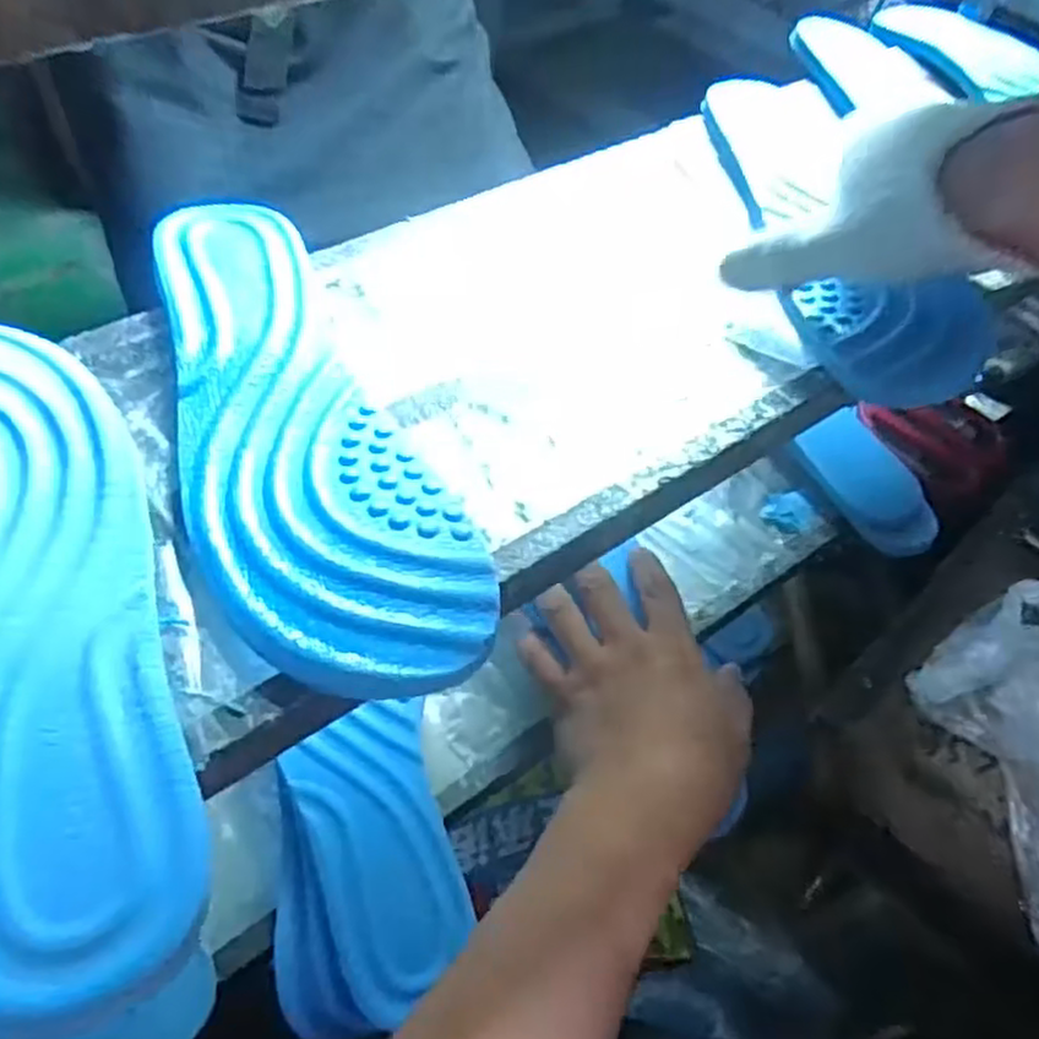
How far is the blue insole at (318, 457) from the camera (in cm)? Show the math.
Edge pixels: (155, 226), (440, 692)
Real span ≈ 20.1 cm
Apparent span = √((440 − 155)² + (692 − 226)²) = 546 px
Focal length ≈ 820 px
Depth = focal length × real span / apparent span = 820 × 20.1 / 546 = 30.2 cm
